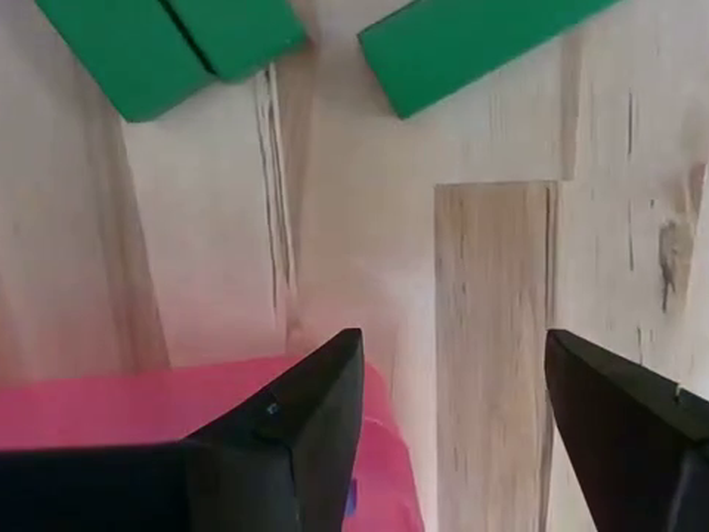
Q1. pointing at the pink-red tray at (102, 407): required horizontal and vertical move
(A) 11 cm to the right / 4 cm up
(B) 11 cm to the left / 4 cm down
(C) 11 cm to the right / 4 cm down
(D) 11 cm to the left / 4 cm up
A1. B

Q2. Robot, how far forward along the gripper's pointing direction is the pink-red tray at (102, 407) from your fingertips?
(A) 5 cm
(B) 9 cm
(C) 3 cm
(D) 15 cm
A2. C

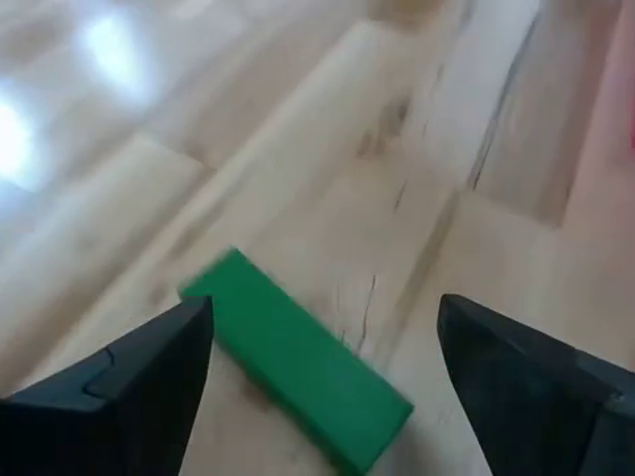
Q3. pointing at the green block at (295, 360): required horizontal and vertical move
(Unit: centimetres) No need to be exact.
A3. 1 cm to the left / 2 cm down

